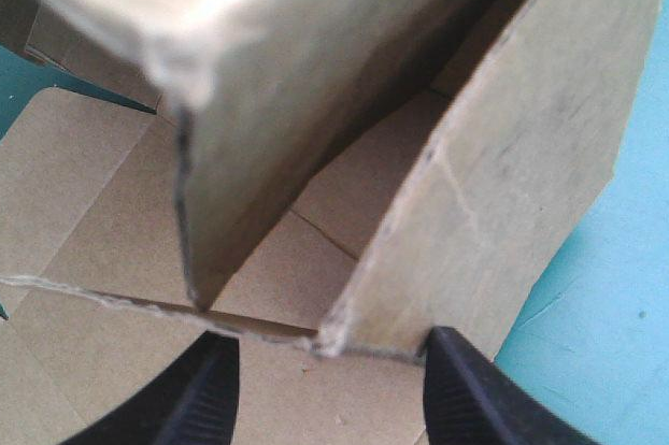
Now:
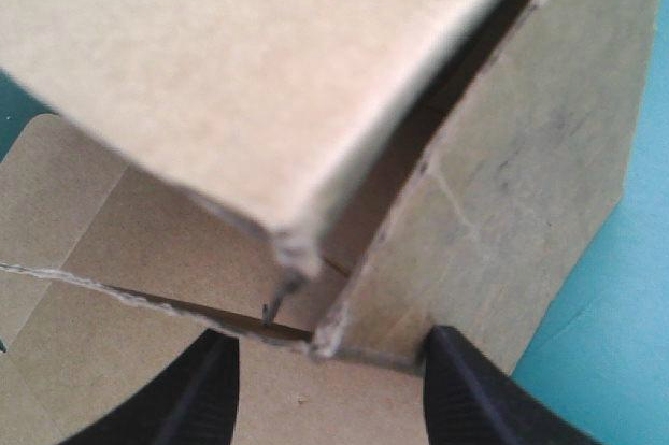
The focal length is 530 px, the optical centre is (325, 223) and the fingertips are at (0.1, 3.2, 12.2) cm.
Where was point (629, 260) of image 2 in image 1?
[600, 254]
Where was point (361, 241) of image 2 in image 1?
[365, 229]
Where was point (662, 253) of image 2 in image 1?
[627, 249]
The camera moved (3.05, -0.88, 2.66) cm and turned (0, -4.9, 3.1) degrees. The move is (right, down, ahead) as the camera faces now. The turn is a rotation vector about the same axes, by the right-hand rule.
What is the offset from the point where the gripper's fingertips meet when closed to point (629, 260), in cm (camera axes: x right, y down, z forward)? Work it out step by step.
Match in image 1: (600, 254)
Lens distortion: small
With the camera's turn undone = (600, 254) rotated by (0, 4.9, -3.1) degrees = (662, 239)
Parallax in x = 662 - 629 = 33 px
Pixels from centre = 662 - 325 = 337 px
Depth = (focal length * move right - pixels from centre * move ahead) / parallax = (530 * 3.05 - 337 * 2.66) / 33 = (1616.5 - 896.42) / 33 = 720.08 / 33 = 21.8 cm
Right of the camera ~ 12.3 cm
Down from the camera ~ 1.5 cm
From the fingertips = (right, down, depth) - fingertips = (12.3, 1.5, 21.8) - (0.1, 3.2, 12.2) = (12.2, -1.7, 9.6) cm
Would closing now pinch that exact spot? no
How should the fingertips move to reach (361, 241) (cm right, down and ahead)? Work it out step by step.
Match in image 1: (365, 229)
Lens distortion: small
With the camera's turn undone = (365, 229) rotated by (0, 4.9, -3.1) degrees = (411, 226)
Parallax in x = 411 - 361 = 50 px
Pixels from centre = 411 - 325 = 86 px
Depth = (focal length * move right - pixels from centre * move ahead) / parallax = (530 * 3.05 - 86 * 2.66) / 50 = (1616.5 - 228.76) / 50 = 1387.74 / 50 = 27.8 cm
Right of the camera = (x - centre x) * depth / focal length = (361 - 325) * 27.8 / 530 = 1.9 cm
Down from the camera = (y - centre y) * depth / focal length = (241 - 223) * 27.8 / 530 = 0.9 cm
From the fingertips = (right, down, depth) - fingertips = (1.9, 0.9, 27.8) - (0.1, 3.2, 12.2) = (1.8, -2.3, 15.6) cm
Would closing now pinch that exact spot? no
